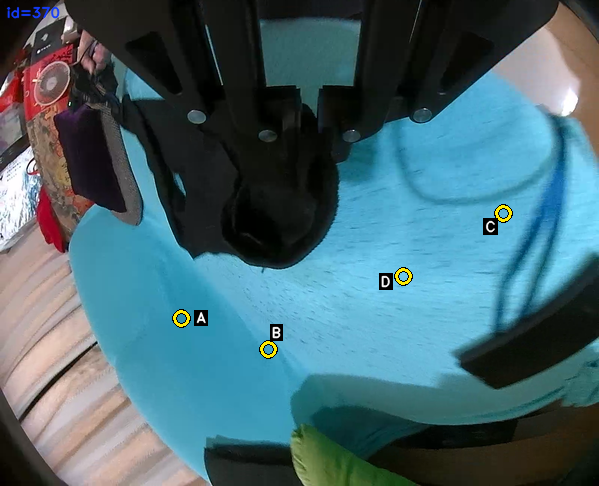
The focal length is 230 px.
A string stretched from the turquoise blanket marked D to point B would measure 0.47 m.
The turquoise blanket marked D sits 0.16 m from the camera.
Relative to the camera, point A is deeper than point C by 0.46 m.
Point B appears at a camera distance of 0.53 m.
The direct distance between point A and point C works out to 0.70 m.
